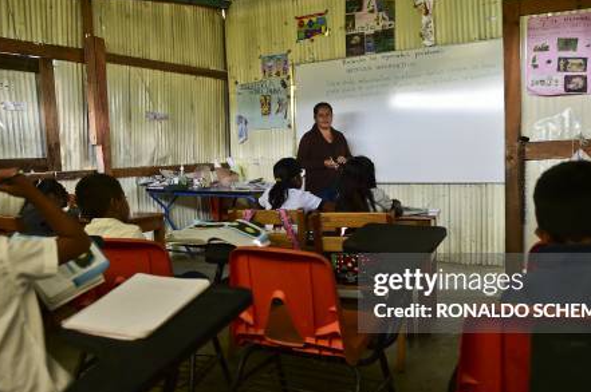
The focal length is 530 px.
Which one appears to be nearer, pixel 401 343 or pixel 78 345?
pixel 78 345

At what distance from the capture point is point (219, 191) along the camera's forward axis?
493 cm

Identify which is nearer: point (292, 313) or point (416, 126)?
point (292, 313)

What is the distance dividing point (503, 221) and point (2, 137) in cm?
432

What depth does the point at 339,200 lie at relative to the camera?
10.4 ft

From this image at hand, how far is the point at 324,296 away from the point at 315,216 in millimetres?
751

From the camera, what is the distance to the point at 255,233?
2.32 m

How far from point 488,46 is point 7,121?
4123mm

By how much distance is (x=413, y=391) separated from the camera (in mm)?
2384

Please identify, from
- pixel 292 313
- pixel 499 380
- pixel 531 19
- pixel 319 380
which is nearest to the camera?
pixel 499 380

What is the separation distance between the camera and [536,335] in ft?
3.17

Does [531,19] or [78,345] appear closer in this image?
[78,345]

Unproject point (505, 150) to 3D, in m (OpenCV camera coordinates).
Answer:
(1.82, -0.39, 4.65)

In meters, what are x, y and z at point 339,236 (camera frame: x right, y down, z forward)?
(0.22, 0.20, 2.61)

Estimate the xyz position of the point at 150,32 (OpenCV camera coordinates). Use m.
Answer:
(-1.50, -1.69, 5.49)

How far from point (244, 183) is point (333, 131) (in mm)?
1151

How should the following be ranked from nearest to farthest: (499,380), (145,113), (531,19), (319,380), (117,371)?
1. (117,371)
2. (499,380)
3. (319,380)
4. (531,19)
5. (145,113)

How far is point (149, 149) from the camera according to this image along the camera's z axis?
218 inches

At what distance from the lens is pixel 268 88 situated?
19.4 feet

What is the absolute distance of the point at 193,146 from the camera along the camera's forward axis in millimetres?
5996

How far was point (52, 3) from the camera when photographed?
4.66 metres

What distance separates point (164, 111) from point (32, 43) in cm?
149

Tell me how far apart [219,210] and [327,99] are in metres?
1.65
